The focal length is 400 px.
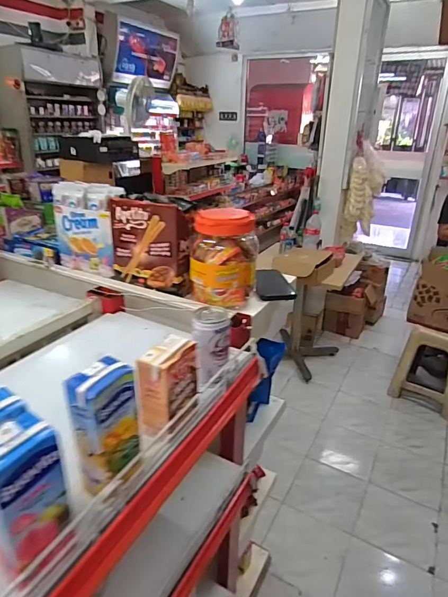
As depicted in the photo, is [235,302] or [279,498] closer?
[235,302]

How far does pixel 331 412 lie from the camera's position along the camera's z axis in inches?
94.60

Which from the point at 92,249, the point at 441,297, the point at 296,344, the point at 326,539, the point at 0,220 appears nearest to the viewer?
the point at 92,249

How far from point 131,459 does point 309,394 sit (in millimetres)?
2270

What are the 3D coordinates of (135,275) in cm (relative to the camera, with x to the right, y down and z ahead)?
(-18.8, -4.9, 84.0)

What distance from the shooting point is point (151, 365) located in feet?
1.39

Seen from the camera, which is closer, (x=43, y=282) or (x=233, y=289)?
(x=233, y=289)

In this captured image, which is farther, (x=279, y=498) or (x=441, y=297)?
(x=441, y=297)

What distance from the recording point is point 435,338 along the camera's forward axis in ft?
7.45

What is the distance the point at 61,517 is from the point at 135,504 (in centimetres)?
9.4

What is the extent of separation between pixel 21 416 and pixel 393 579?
169.2 cm

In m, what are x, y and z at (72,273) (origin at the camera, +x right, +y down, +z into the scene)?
(-0.348, -0.057, 0.911)

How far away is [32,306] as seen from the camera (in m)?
0.79

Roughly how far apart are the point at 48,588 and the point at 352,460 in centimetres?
200.7

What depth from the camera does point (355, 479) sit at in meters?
1.87

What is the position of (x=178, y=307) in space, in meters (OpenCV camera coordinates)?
(-0.094, 0.018, 0.814)

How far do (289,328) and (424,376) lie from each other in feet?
3.07

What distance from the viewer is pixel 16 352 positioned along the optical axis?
623 millimetres

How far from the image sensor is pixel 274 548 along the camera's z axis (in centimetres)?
160.2

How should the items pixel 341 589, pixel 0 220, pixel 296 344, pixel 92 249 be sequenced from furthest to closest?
pixel 296 344, pixel 341 589, pixel 0 220, pixel 92 249

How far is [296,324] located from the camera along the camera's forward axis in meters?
2.81

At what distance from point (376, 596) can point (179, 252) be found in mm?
1469

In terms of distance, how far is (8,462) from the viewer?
267mm
